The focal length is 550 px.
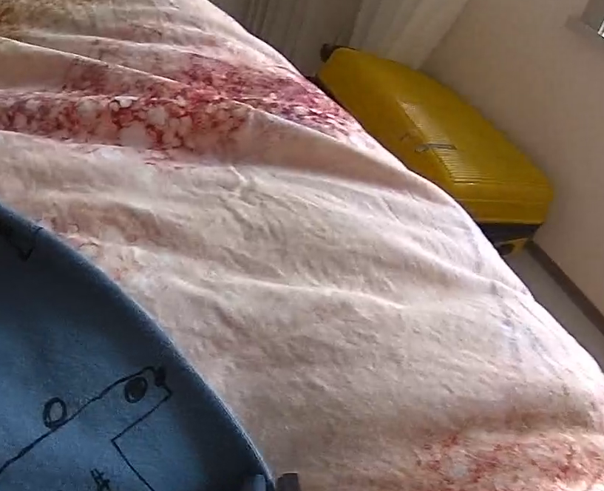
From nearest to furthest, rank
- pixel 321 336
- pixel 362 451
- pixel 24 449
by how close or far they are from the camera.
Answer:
pixel 24 449
pixel 362 451
pixel 321 336

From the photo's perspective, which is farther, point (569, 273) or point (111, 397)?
point (569, 273)

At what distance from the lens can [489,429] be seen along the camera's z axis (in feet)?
0.554

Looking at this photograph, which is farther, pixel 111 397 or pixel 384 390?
pixel 384 390

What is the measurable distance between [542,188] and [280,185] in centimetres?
120.3

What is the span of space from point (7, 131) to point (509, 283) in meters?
0.241

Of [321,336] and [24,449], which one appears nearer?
[24,449]

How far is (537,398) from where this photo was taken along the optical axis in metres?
0.179

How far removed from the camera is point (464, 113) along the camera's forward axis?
1422mm

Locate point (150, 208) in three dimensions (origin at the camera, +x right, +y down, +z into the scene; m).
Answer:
(-0.058, -0.015, 0.209)

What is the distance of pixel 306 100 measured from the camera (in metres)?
0.306

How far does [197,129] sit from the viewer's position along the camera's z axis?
253 millimetres

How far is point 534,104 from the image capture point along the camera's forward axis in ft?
4.384

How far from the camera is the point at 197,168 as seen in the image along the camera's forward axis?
23.7 centimetres

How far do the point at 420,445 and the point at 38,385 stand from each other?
11.9cm

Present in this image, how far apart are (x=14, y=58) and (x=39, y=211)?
0.139 metres

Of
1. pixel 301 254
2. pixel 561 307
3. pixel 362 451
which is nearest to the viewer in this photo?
pixel 362 451

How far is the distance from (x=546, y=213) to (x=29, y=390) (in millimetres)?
1407

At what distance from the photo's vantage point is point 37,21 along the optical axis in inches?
12.80

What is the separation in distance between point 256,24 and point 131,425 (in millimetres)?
2164

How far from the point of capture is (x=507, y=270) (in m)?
0.244

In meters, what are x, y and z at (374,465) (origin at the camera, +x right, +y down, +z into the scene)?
(0.022, 0.064, 0.154)

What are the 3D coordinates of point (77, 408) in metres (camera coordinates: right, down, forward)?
(-0.065, 0.045, 0.145)
